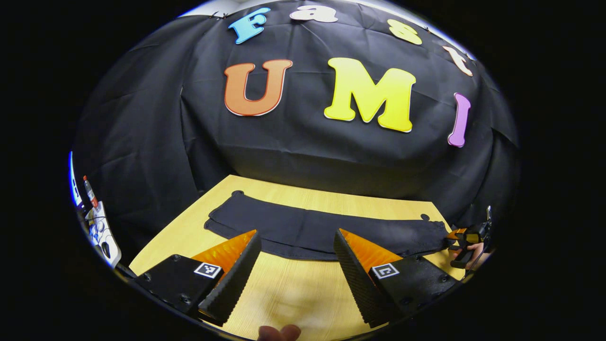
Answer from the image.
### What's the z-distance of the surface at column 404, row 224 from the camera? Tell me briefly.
The surface at column 404, row 224 sits 44.6 cm from the camera.

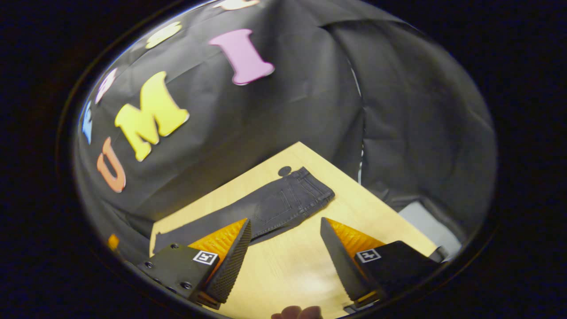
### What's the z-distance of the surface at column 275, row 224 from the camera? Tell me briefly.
The surface at column 275, row 224 sits 32.0 cm from the camera.

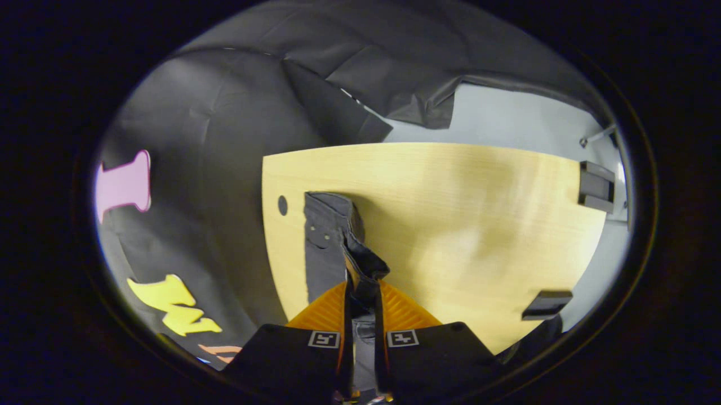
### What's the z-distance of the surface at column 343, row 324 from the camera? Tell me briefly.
The surface at column 343, row 324 sits 7.9 cm from the camera.

